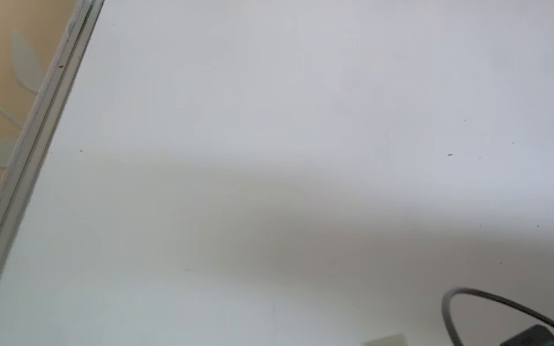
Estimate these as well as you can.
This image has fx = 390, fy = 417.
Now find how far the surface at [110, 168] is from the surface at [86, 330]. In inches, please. ~5.6 inches
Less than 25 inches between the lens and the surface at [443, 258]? Yes
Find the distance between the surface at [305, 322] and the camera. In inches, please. ~12.2 inches
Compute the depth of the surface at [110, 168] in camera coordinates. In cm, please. ~38.6 centimeters
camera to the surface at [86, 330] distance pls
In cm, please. ~31.7 centimeters
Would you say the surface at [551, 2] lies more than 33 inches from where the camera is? No
